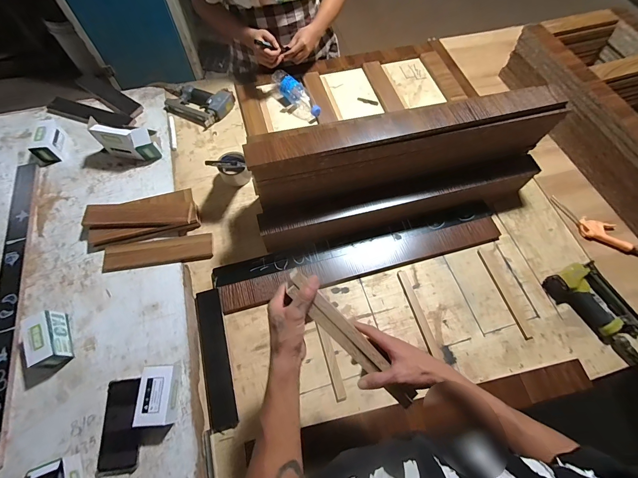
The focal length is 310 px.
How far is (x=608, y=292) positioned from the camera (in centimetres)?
77.1

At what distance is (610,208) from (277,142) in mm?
997

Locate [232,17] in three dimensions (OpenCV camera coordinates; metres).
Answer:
(-0.288, -0.737, 1.027)

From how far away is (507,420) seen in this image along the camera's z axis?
0.421 metres

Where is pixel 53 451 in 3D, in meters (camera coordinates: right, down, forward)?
(-0.526, 0.422, 0.612)

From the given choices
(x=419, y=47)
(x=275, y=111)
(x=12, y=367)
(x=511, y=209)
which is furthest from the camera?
(x=419, y=47)

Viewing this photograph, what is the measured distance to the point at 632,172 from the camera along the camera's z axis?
2.762 ft

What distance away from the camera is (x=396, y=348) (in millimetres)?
484

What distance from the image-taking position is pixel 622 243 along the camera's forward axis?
85.9 cm

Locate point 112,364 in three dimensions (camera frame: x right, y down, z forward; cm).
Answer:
(-46.1, 27.9, 68.7)

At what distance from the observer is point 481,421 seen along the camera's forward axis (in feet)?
1.384

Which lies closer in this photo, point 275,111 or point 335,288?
point 335,288

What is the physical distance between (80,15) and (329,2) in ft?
5.466

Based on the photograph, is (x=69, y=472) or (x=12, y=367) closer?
(x=69, y=472)

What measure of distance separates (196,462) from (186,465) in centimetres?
2.0

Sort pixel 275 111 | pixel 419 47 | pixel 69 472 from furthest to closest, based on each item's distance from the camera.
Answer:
pixel 419 47 → pixel 275 111 → pixel 69 472

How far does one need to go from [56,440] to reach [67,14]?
2219mm

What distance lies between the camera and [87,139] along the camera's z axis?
3.261 ft

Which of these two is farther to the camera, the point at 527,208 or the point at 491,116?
the point at 527,208

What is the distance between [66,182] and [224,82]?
59.8 cm

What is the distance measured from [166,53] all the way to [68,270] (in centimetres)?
179.4

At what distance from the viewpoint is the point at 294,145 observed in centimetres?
64.6

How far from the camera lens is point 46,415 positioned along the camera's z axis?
0.636m
